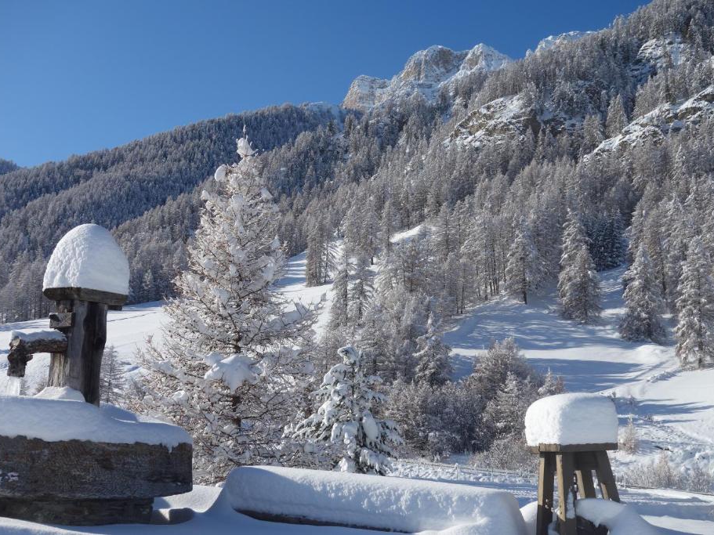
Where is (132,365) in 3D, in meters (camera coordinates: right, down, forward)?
(-16.53, 7.20, 40.79)

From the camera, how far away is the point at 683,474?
20.9 m

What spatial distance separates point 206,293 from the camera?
955cm

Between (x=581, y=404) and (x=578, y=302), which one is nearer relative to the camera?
(x=581, y=404)

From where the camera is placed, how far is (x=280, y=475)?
14.3 ft

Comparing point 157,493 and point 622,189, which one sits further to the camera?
point 622,189

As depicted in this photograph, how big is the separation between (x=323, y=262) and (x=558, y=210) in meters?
29.9

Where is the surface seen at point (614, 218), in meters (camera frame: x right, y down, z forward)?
(31.03, -5.96, 68.54)

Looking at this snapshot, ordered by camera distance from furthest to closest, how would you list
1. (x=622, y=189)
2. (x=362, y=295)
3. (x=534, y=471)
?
(x=622, y=189)
(x=362, y=295)
(x=534, y=471)

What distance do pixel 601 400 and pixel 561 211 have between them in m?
69.9

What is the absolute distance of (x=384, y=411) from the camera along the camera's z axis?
3277 cm

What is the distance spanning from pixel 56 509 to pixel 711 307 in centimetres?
4600

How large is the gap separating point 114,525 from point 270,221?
6.90 m

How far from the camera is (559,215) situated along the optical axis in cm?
6756

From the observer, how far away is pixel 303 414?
15592mm

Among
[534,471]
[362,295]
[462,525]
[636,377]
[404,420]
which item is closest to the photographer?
[462,525]

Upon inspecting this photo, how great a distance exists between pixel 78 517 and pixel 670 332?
52.1 m

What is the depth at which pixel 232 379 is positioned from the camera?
8354mm

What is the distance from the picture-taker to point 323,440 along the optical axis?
12.7 m

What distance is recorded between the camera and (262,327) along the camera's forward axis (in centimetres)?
964

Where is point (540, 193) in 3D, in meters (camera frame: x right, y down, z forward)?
(24.09, -9.68, 74.37)

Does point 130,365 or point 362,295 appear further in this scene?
point 362,295

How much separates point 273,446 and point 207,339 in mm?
2134
